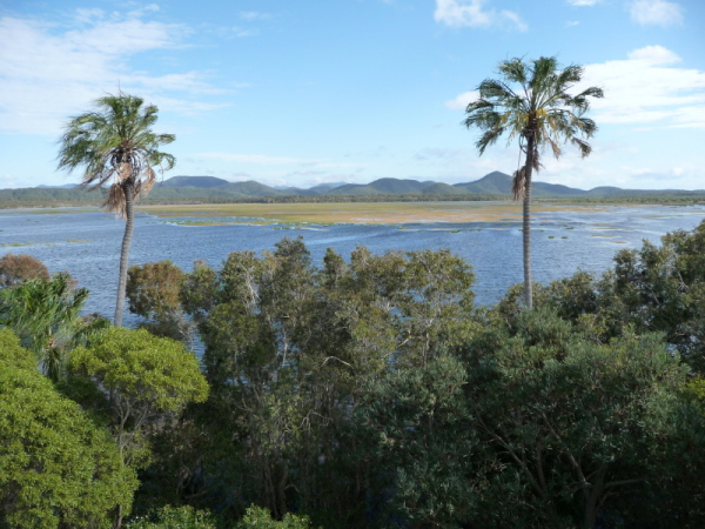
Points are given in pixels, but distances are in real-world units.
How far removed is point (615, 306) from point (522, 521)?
8050mm

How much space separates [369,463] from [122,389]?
7.13 m

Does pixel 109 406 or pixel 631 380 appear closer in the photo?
pixel 631 380

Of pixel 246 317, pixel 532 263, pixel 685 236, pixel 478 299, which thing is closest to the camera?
pixel 246 317

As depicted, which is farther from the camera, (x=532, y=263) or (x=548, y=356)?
(x=532, y=263)

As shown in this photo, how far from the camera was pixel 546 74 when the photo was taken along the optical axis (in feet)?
53.5

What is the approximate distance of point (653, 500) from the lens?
11422 millimetres

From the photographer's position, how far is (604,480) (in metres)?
12.4

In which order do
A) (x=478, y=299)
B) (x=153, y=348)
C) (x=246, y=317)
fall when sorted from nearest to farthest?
(x=153, y=348)
(x=246, y=317)
(x=478, y=299)

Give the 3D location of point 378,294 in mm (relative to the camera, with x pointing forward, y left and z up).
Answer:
(15992, -813, -922)

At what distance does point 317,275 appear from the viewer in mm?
16984

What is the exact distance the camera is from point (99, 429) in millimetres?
11828

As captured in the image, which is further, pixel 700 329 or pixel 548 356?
pixel 700 329

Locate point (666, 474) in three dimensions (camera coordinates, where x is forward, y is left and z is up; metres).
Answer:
(9.45, -5.71, -3.81)

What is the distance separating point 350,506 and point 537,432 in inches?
291

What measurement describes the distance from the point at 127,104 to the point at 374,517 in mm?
15792

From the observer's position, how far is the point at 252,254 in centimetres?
1623

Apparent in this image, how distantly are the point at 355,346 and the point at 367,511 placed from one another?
22.0 feet

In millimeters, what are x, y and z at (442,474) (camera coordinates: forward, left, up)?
(11539, -1995, -4655)

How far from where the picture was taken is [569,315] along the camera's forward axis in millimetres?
18359

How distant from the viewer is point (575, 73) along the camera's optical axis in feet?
53.7

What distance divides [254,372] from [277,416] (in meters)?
2.06

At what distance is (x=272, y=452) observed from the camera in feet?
49.9
